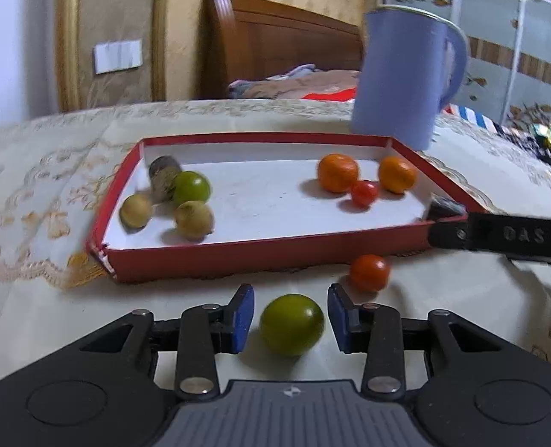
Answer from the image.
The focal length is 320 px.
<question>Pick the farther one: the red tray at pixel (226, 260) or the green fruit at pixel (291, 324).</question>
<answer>The red tray</answer>
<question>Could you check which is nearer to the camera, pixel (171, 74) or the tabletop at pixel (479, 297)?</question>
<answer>The tabletop at pixel (479, 297)</answer>
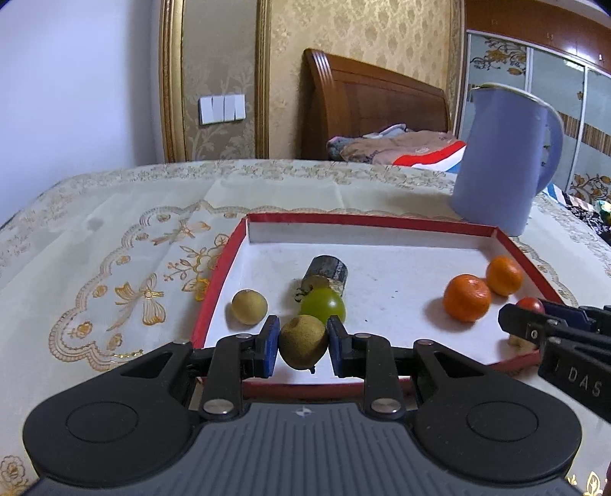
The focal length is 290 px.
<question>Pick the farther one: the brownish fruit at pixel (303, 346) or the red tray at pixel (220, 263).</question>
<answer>The red tray</answer>
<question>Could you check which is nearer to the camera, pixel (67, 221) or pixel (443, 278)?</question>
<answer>Pixel (443, 278)</answer>
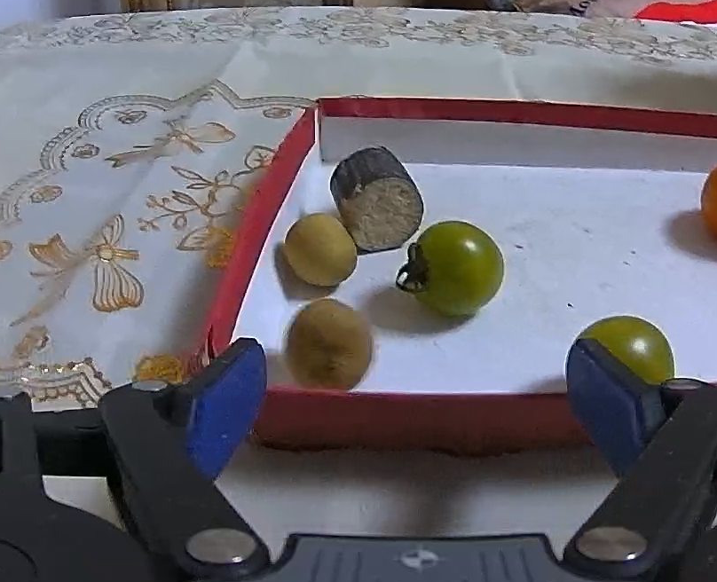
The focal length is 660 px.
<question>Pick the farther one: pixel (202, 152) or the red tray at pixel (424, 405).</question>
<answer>Pixel (202, 152)</answer>
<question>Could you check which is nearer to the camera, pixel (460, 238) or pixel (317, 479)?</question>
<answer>Pixel (317, 479)</answer>
